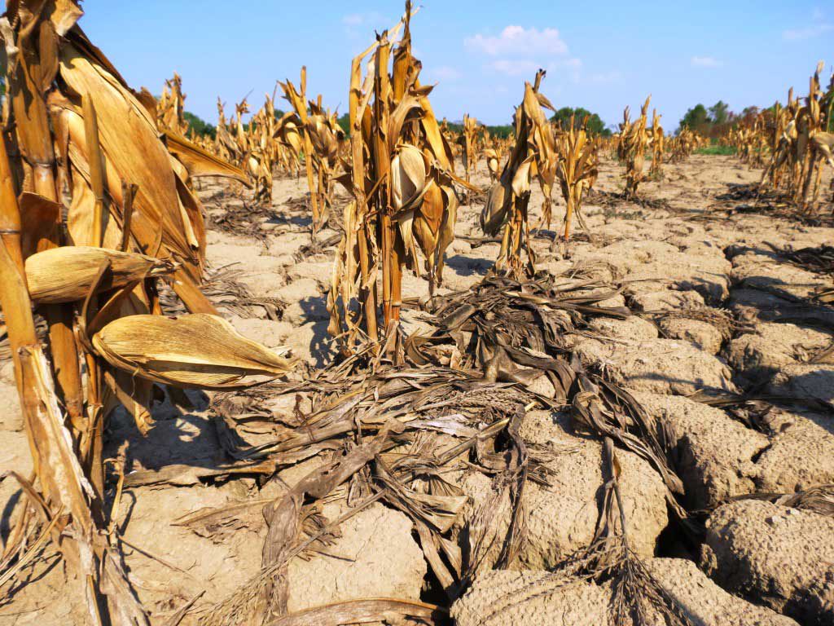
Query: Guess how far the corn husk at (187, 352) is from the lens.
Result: 547 millimetres.
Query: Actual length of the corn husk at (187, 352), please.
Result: 200 millimetres.
